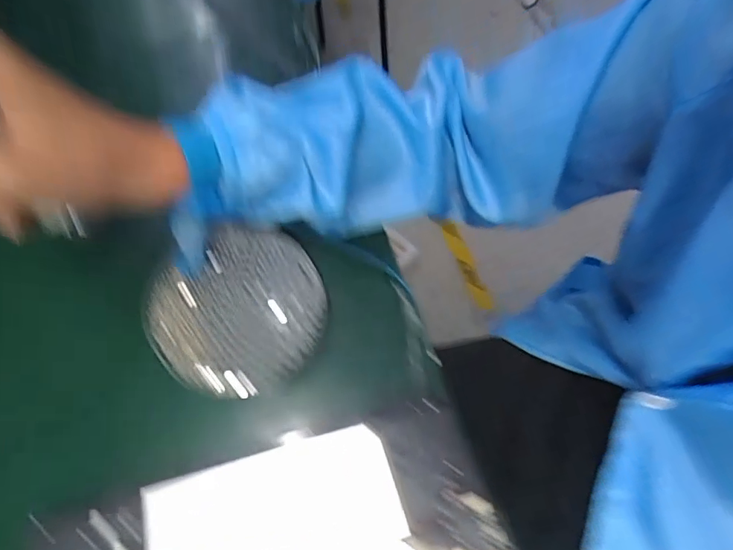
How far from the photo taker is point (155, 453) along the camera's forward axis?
461mm

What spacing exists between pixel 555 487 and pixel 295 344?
0.289m

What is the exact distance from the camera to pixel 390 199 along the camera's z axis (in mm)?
353

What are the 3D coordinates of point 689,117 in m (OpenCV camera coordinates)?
(0.174, -0.085, 0.264)

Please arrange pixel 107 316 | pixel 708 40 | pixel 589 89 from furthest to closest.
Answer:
1. pixel 107 316
2. pixel 589 89
3. pixel 708 40

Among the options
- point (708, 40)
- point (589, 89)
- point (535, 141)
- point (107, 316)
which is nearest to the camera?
point (708, 40)

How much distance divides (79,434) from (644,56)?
1.713 feet

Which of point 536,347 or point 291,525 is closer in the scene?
point 291,525

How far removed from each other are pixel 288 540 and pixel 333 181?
0.217m

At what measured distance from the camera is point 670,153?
0.930ft

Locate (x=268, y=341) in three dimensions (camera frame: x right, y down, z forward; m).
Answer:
(-0.066, 0.044, 0.325)

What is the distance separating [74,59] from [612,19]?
3.070ft

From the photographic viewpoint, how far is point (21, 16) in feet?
2.582

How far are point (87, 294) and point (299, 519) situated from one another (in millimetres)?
287

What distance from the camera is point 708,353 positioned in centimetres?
27.9

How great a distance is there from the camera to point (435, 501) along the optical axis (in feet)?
0.867

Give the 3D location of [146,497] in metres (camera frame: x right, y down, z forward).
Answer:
(-0.120, 0.122, 0.267)

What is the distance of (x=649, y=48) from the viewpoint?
0.273 meters

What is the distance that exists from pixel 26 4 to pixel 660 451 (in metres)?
1.011

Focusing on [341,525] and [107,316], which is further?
[107,316]

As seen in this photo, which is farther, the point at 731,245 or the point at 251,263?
the point at 251,263

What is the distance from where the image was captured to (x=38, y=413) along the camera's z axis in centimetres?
43.2

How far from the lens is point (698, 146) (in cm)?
27.1
